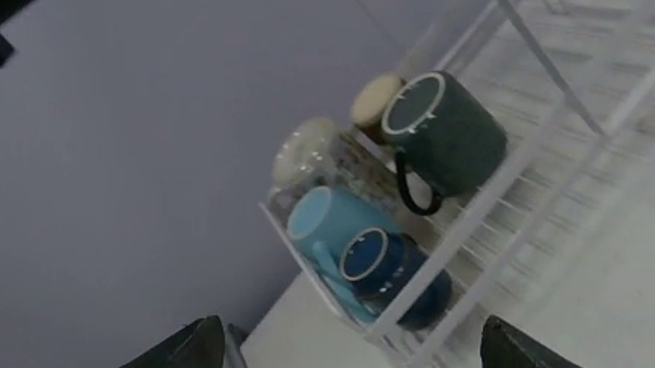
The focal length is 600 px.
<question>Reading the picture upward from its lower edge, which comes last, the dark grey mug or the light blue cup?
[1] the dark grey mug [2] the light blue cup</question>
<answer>[1] the dark grey mug</answer>
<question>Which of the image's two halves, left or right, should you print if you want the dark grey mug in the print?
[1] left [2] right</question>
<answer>[2] right</answer>
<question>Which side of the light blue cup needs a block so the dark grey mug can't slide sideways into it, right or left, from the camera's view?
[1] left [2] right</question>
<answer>[2] right</answer>
